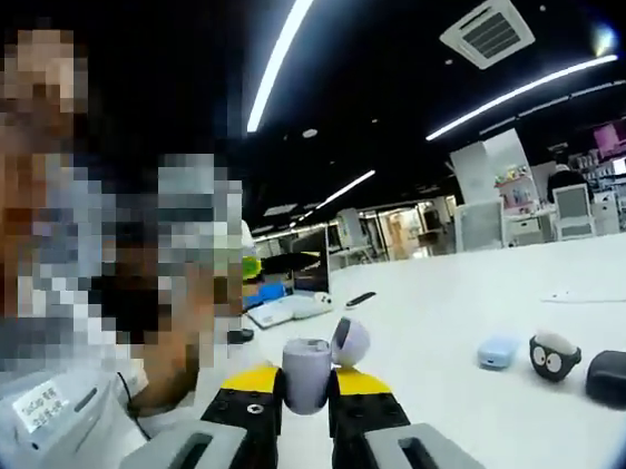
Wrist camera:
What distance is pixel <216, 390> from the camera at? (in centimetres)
31 centimetres
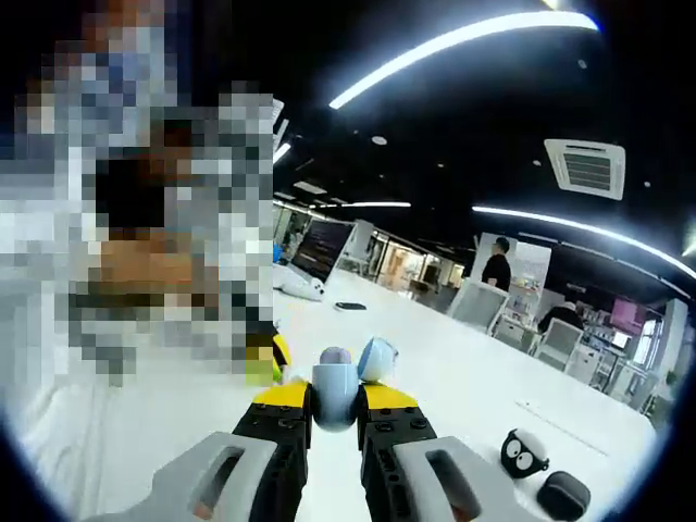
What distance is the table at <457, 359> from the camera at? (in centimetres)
49 centimetres
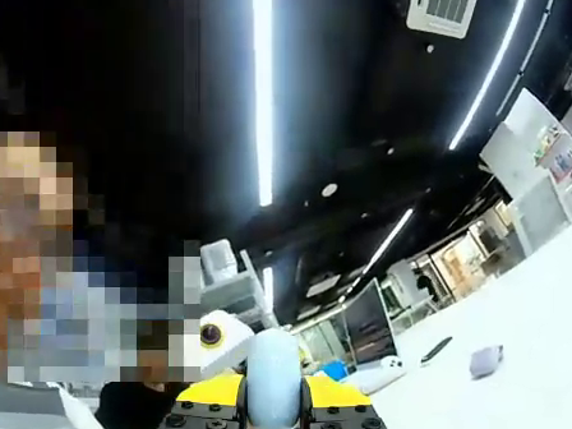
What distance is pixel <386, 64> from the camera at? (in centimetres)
218 centimetres
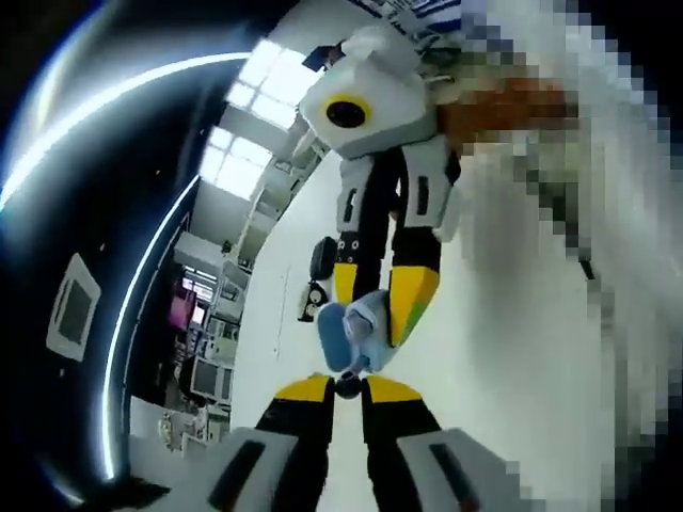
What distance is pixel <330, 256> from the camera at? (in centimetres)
43 centimetres
